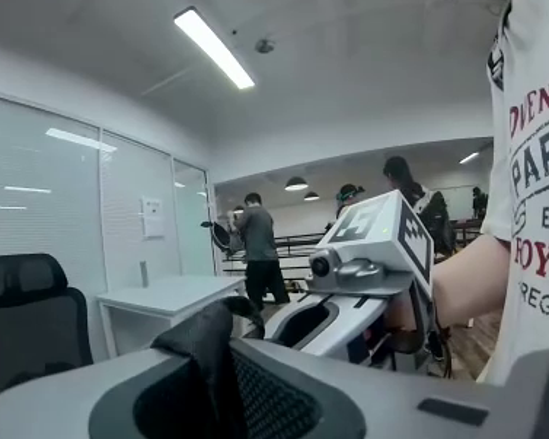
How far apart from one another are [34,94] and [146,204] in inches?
58.70

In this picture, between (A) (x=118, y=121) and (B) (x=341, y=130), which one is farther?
(B) (x=341, y=130)

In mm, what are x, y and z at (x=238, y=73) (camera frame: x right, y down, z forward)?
(-301, -1467, 1984)

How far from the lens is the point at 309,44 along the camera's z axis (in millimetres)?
2528

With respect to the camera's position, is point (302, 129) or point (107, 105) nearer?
point (107, 105)

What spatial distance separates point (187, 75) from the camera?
2440 millimetres

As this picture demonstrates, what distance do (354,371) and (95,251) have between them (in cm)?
202.2

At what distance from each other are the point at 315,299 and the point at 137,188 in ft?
7.640

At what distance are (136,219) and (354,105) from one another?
10.191 ft

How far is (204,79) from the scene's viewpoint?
8.547 ft

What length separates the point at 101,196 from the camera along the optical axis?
1537mm

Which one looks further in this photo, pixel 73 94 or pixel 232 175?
pixel 232 175

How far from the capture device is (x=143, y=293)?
1.464m

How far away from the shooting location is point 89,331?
1224 mm

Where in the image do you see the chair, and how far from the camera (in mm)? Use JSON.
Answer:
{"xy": [22, 315], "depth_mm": 386}

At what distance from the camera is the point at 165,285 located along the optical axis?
1779 millimetres

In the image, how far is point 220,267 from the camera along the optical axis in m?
3.349

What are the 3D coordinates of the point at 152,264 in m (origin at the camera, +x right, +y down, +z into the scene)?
(-1.268, 0.476, 2.029)
